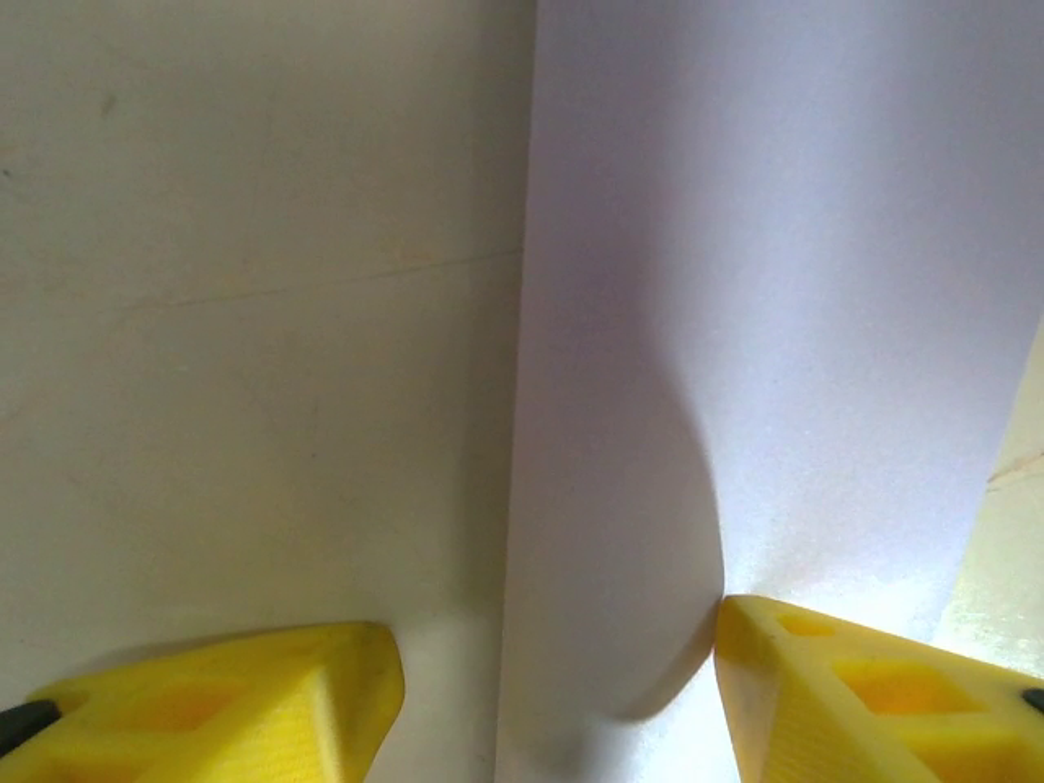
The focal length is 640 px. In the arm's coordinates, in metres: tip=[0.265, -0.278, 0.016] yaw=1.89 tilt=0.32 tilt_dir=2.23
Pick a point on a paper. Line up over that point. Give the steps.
Paper: pixel (785, 268)
Where the gripper would land: (533, 629)
Error right in the picture ≈ 0.032 m
Error up in the picture ≈ 0.050 m
Picture right, in the arm's axes = (cos(yaw), sin(yaw)) = (cos(1.89), sin(1.89)) = (-0.314, 0.949)
Picture up, in the arm's axes = (-sin(yaw), cos(yaw)) = (-0.949, -0.314)
Move = error right × picture right + error up × picture up = 0.032 × (-0.314, 0.949) + 0.050 × (-0.949, -0.314) = (-0.057, 0.015) m
New position = tip + move = (0.265, -0.278) + (-0.057, 0.015) = (0.208, -0.263) m
Length of the move = √((-0.057)² + 0.015²) = 0.059 m
Lined up before moving (within 0.02 m)? 0.059 ≥ 0.02, so no
